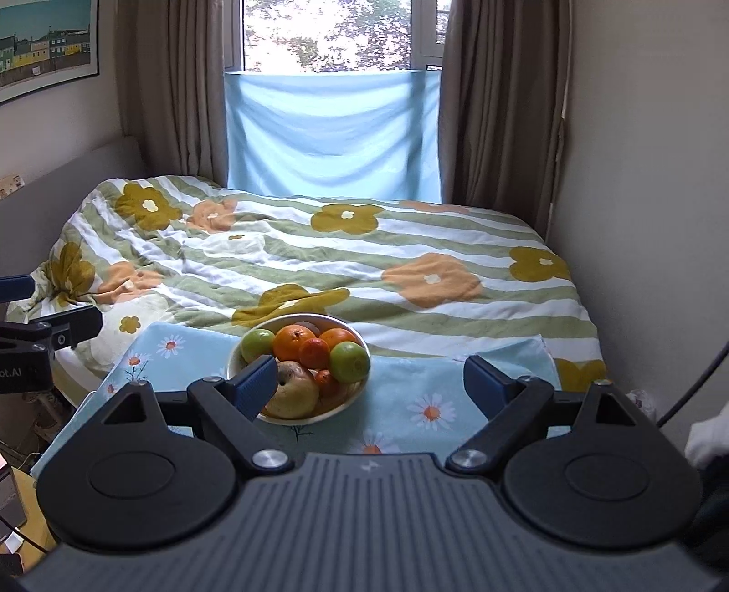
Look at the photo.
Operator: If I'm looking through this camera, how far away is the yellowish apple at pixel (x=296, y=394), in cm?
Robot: The yellowish apple at pixel (x=296, y=394) sits about 35.8 centimeters away.
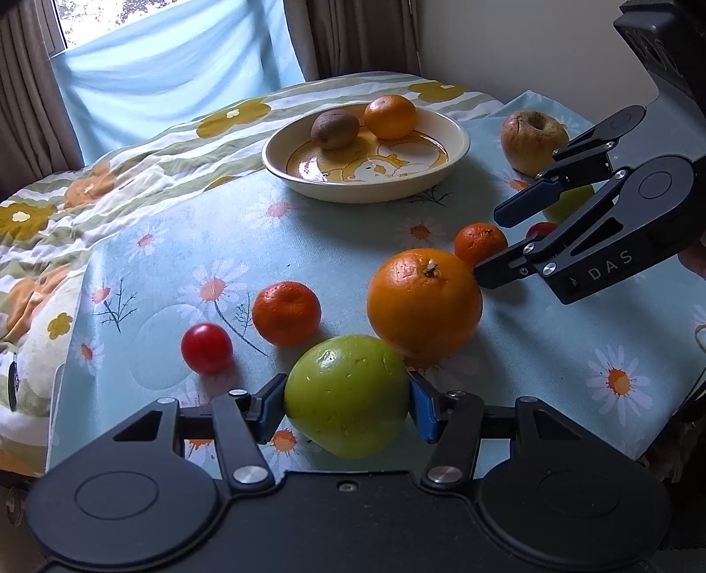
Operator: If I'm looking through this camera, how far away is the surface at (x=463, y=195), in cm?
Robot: The surface at (x=463, y=195) sits about 26.0 centimeters away.
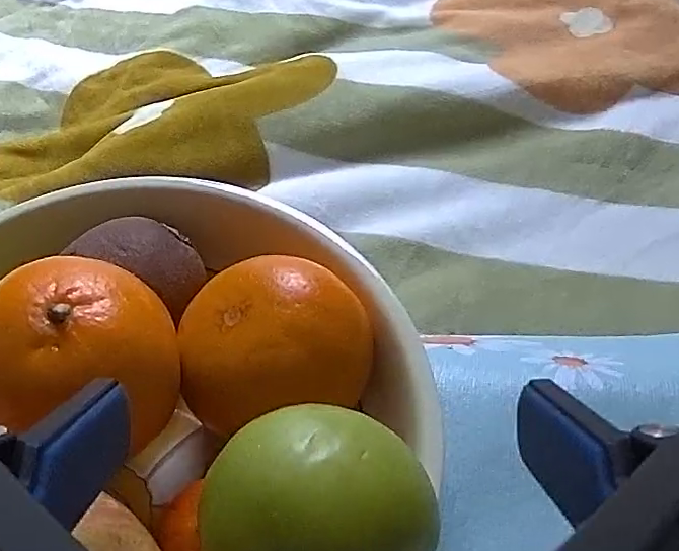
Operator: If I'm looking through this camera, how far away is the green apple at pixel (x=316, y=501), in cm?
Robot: The green apple at pixel (x=316, y=501) sits about 13.4 centimeters away.
